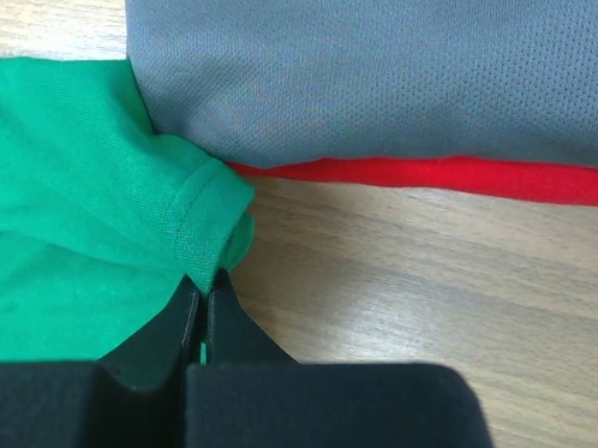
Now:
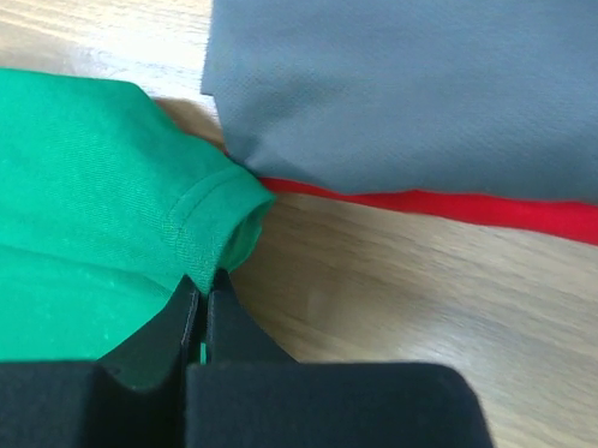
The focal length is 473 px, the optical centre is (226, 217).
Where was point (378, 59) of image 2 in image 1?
[279, 39]
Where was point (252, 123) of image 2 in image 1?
[172, 109]
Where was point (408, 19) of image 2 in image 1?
[302, 1]
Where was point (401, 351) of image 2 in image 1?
[338, 314]
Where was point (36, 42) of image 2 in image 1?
out of view
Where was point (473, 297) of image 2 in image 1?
[395, 255]
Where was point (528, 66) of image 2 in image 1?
[406, 37]
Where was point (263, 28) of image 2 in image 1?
[173, 17]
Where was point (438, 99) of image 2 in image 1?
[334, 72]
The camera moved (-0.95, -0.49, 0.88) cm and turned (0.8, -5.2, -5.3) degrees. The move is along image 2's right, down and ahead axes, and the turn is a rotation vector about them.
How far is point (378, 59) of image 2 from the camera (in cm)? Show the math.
Same point in image 1: (279, 39)
Lens distortion: small
Without the rotation = (279, 39) rotated by (-0.8, 5.2, 5.3) degrees = (339, 51)
Parallax in x = 339 − 378 = -39 px
Pixels from centre = 339 − 226 = 113 px
Depth = (focal length × move right − pixels from centre × move ahead) / parallax = (473 × (-0.95) − 113 × 0.88) / (-39) = (-449.35 − 99.44) / (-39) = -548.79 / (-39) = 14.1 cm
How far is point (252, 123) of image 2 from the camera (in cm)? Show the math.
Same point in image 1: (172, 109)
Lens distortion: small
Without the rotation = (172, 109) rotated by (-0.8, 5.2, 5.3) degrees = (225, 114)
Parallax in x = 225 − 252 = -27 px
Pixels from centre = 225 − 226 = -1 px
Depth = (focal length × move right − pixels from centre × move ahead) / parallax = (473 × (-0.95) − (-1) × 0.88) / (-27) = (-449.35 − (-0.88)) / (-27) = -448.47 / (-27) = 16.6 cm
